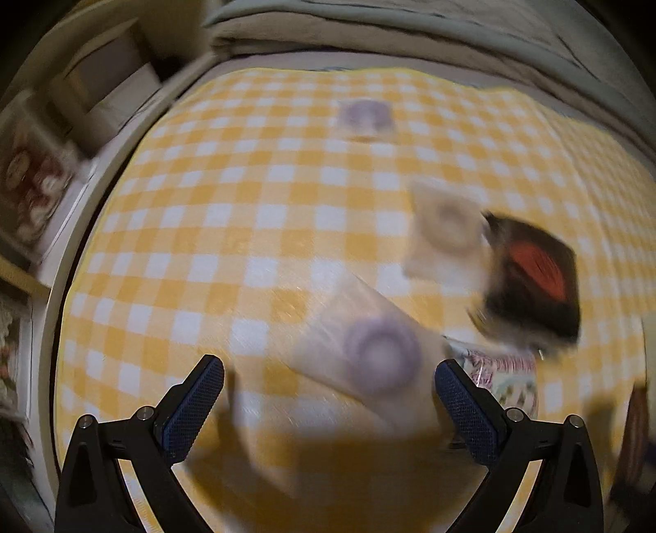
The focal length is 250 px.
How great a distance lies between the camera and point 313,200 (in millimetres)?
145

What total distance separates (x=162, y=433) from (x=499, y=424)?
0.105 m

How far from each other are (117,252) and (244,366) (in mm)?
148

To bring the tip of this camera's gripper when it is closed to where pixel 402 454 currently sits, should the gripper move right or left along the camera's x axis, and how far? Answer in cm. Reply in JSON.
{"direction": "right", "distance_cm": 3.5}

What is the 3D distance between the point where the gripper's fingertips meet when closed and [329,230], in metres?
0.063

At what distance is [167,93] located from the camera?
0.261 meters

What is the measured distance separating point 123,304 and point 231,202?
0.104 metres

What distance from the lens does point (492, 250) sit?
0.361 feet

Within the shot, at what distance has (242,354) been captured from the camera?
0.384ft

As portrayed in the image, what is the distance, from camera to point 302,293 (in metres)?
0.125

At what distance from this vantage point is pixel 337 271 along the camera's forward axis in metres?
0.126

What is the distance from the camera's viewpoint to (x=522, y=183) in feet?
0.393

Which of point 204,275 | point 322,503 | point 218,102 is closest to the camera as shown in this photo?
point 322,503

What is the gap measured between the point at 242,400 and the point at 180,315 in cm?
5.9

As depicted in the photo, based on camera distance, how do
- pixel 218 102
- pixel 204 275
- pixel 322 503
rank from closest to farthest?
pixel 322 503 < pixel 204 275 < pixel 218 102

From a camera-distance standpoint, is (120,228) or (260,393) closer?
(260,393)

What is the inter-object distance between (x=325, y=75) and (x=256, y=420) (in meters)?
0.307

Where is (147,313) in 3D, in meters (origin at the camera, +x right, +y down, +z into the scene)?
(-0.111, 0.019, 0.129)

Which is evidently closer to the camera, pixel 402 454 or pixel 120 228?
pixel 402 454

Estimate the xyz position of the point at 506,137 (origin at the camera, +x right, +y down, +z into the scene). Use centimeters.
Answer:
(13.9, -11.3, 13.8)

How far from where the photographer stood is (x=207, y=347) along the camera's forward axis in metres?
0.119

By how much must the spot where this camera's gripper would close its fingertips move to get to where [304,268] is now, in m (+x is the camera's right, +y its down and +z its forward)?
(-0.011, -0.042, -0.001)

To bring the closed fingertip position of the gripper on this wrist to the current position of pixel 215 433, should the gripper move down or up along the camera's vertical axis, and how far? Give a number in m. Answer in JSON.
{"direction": "down", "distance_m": 0.041}

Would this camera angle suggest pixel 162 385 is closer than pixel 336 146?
Yes

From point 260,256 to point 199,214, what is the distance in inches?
2.42

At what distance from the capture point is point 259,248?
137 millimetres

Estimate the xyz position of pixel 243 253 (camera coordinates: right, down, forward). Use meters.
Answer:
(-0.046, -0.017, 0.137)
